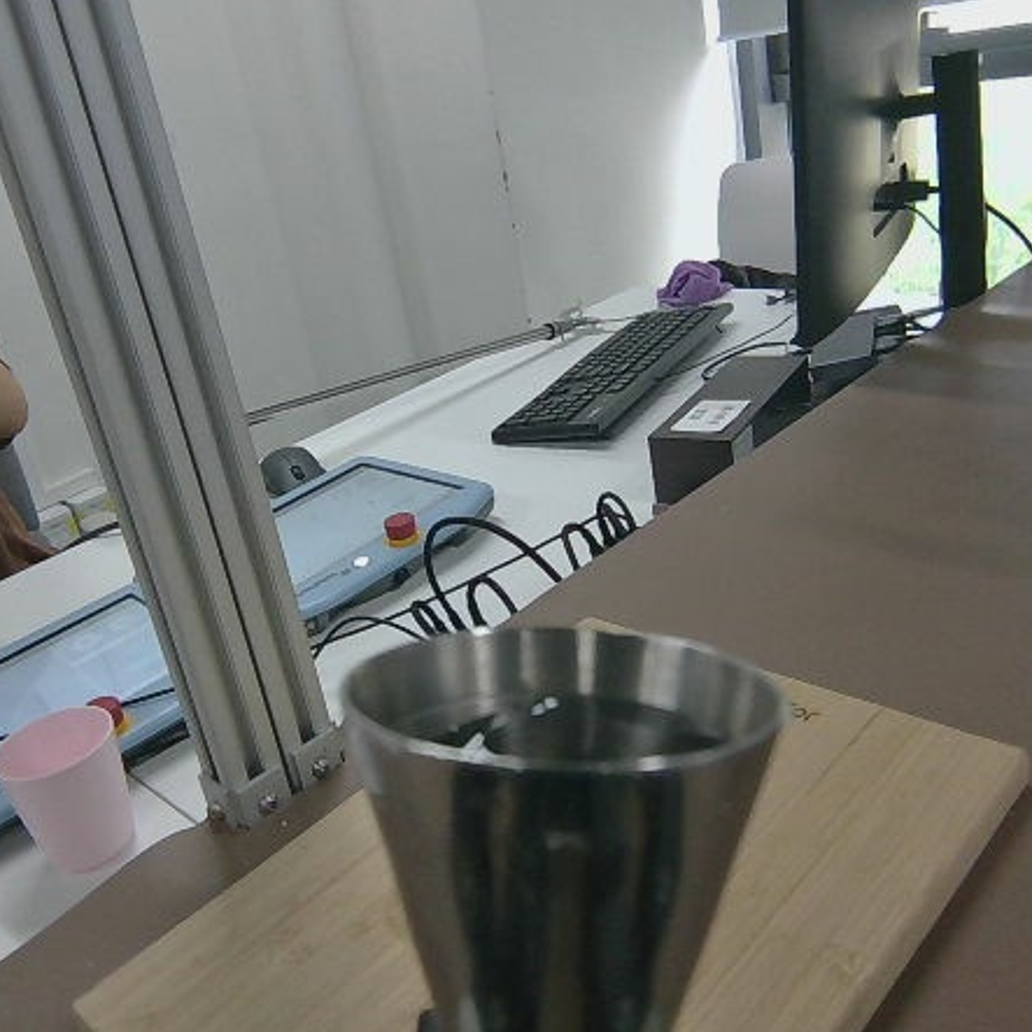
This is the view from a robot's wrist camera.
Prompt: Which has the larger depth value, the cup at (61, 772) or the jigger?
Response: cup

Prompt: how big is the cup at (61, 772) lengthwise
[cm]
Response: 10.1

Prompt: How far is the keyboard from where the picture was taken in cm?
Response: 131.1

